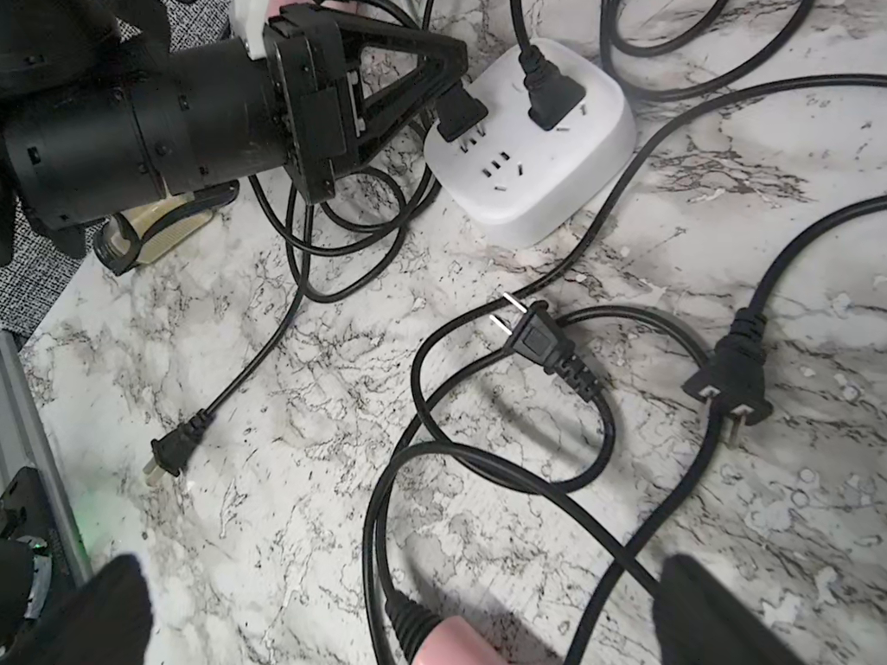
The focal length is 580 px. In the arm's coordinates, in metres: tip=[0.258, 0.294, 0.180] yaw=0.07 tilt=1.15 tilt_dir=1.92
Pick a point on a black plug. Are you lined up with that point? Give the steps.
Black plug: pixel (462, 115)
Going straight down, the gripper lands at: (649, 656)
Error right in the image ≈ -0.030 m
Error up in the image ≈ 0.223 m
Image right, in the arm's axes = (cos(yaw), sin(yaw)) = (cos(0.07), sin(0.07)) = (0.998, 0.070)
Image up, in the arm's axes = (-sin(yaw), cos(yaw)) = (-0.070, 0.998)
Move = error right × image right + error up × image up = -0.030 × (0.998, 0.070) + 0.223 × (-0.070, 0.998) = (-0.046, 0.220) m
Goal = tip + move = (0.258, 0.294) + (-0.046, 0.220) = (0.212, 0.514) m
Distance to move = √((-0.046)² + 0.220²) = 0.225 m
Lined up (within 0.02 m)? 0.225 ≥ 0.02, so no
